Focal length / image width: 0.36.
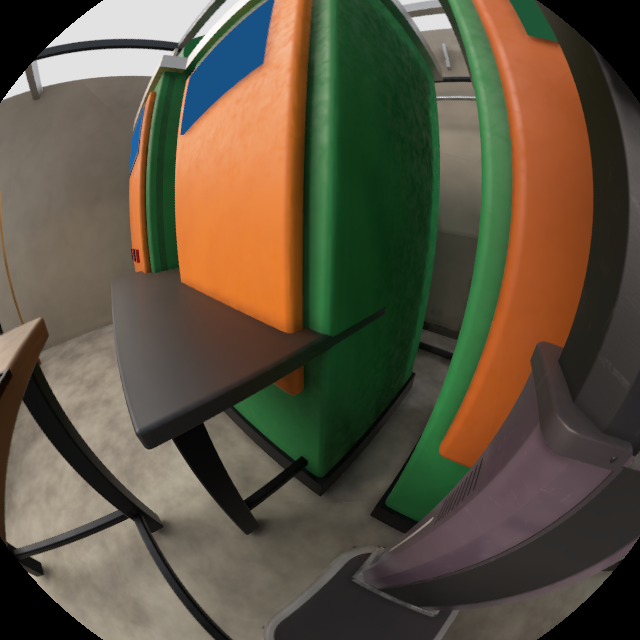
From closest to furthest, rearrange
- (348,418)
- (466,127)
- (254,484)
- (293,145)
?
(293,145) < (348,418) < (254,484) < (466,127)

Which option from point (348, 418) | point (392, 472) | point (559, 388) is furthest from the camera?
point (392, 472)

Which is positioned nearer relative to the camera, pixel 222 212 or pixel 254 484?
pixel 222 212

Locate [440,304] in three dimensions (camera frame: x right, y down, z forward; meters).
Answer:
(1.193, -0.153, 2.094)

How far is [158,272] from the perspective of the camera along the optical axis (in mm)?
1200

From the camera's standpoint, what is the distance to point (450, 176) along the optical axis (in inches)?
64.24

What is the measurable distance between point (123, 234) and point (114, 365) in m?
1.677

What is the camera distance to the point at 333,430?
67.2cm

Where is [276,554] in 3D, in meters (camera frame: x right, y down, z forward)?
(-0.154, 0.828, 0.513)

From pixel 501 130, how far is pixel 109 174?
3420 millimetres

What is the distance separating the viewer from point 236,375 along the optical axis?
1.162 feet

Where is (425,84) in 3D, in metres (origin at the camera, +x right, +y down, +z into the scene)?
(0.474, -1.057, 0.579)

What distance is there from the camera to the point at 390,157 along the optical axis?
0.499m

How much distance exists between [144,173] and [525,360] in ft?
6.061

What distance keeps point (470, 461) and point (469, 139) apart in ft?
7.962

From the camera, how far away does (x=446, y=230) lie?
1852mm

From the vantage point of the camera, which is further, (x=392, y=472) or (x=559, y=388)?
(x=392, y=472)

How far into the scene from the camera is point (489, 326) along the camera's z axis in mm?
312

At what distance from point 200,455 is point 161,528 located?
0.672 metres

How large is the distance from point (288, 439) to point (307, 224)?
0.729 metres

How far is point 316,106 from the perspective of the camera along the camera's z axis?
1.063 feet

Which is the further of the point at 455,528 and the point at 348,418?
the point at 348,418

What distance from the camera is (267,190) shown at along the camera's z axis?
0.411m
